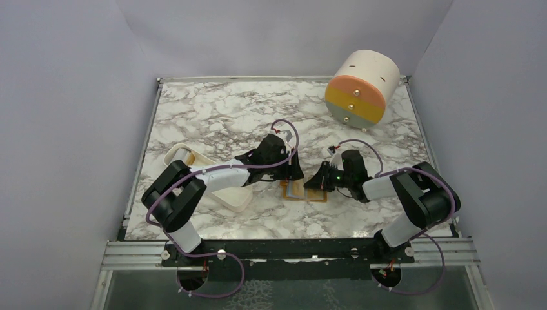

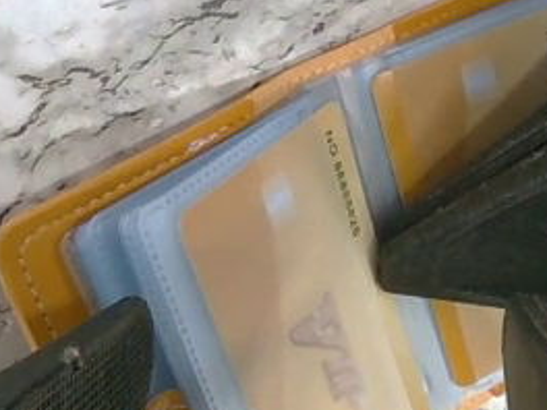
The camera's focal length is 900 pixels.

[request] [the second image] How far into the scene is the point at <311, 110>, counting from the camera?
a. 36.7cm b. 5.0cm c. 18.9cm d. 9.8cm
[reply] c
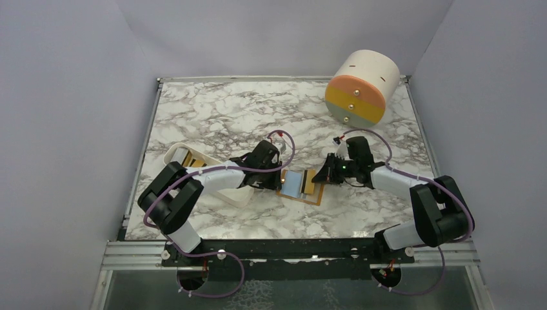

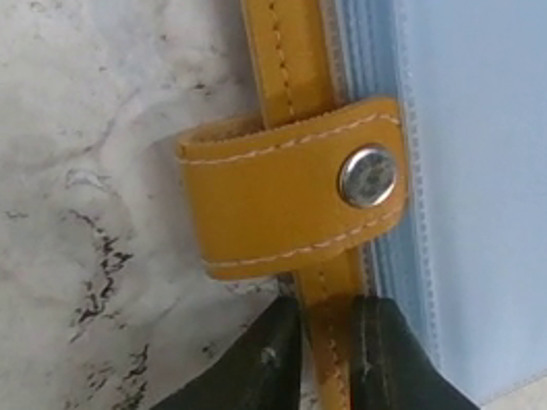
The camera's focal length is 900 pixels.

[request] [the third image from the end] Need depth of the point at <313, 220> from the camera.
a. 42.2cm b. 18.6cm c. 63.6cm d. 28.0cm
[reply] b
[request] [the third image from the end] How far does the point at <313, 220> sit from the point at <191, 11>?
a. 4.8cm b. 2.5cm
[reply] a
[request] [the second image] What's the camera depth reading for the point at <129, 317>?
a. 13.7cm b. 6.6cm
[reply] a
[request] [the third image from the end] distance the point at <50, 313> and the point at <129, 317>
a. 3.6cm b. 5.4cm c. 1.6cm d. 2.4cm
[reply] a
